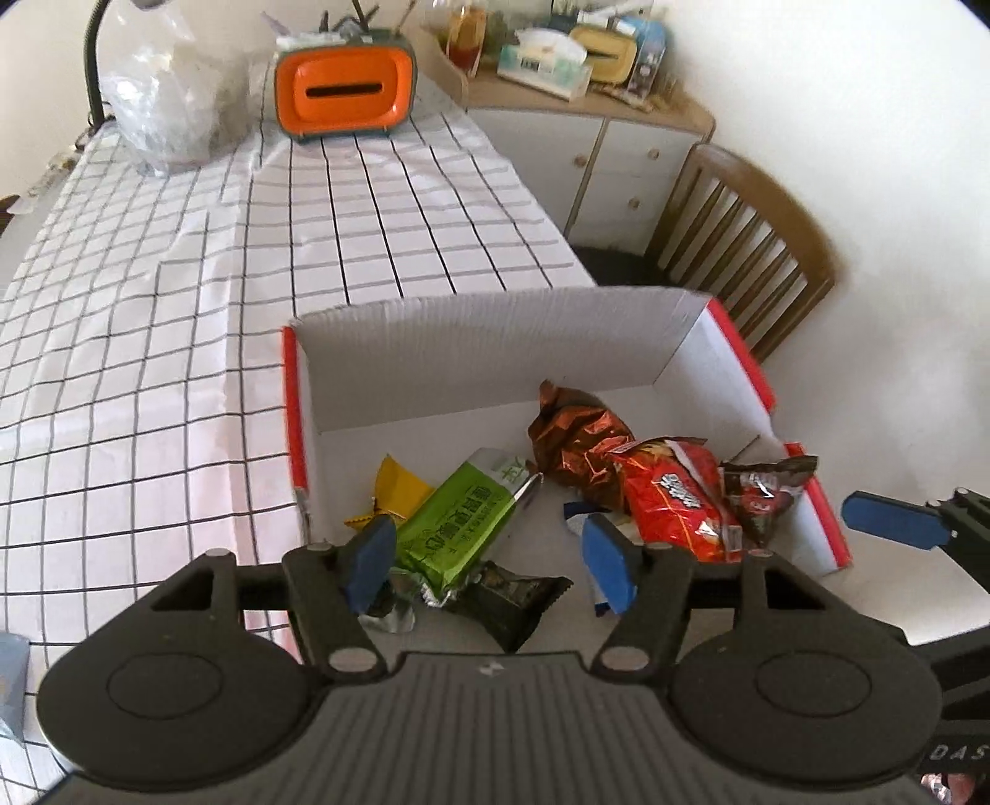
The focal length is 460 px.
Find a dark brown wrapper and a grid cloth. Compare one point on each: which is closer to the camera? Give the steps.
Dark brown wrapper: pixel (575, 431), depth ≈ 27.9 cm
Grid cloth: pixel (149, 300), depth ≈ 33.8 cm
Compare the depths: 27.9 < 33.8
Closer: dark brown wrapper
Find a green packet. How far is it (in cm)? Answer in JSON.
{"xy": [448, 535], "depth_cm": 23.9}
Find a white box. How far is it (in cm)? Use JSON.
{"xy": [424, 381], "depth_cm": 29.4}
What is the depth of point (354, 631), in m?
0.066
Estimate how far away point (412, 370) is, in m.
0.280
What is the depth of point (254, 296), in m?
0.364
